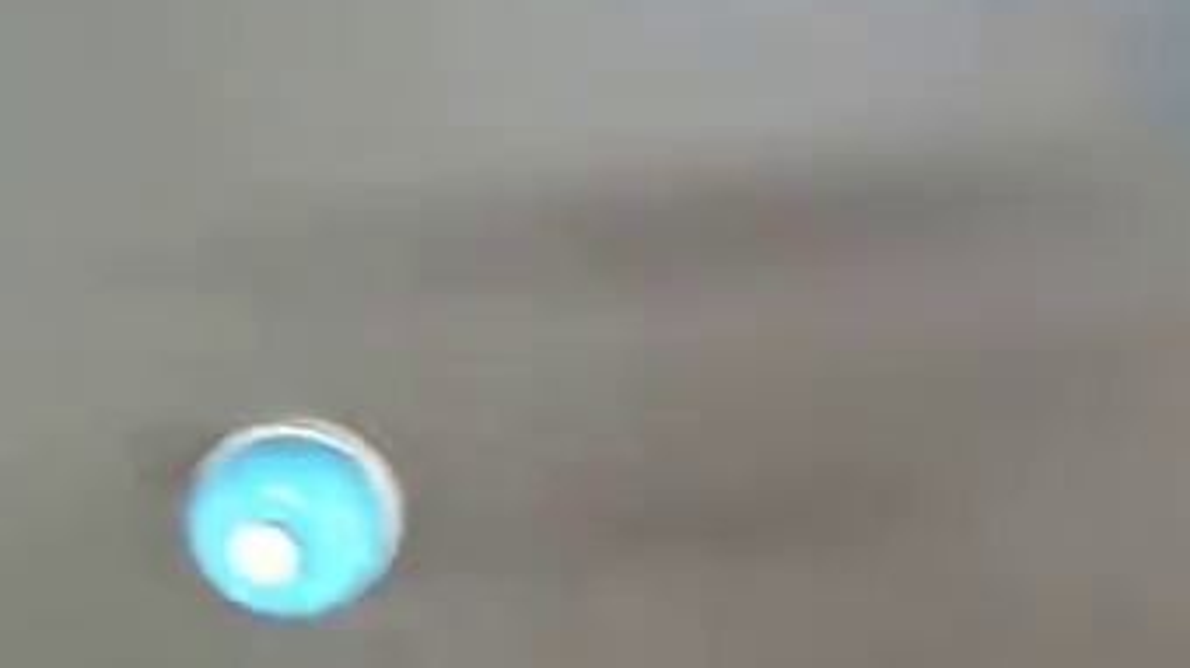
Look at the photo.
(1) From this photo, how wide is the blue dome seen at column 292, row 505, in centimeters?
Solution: about 6.4 cm
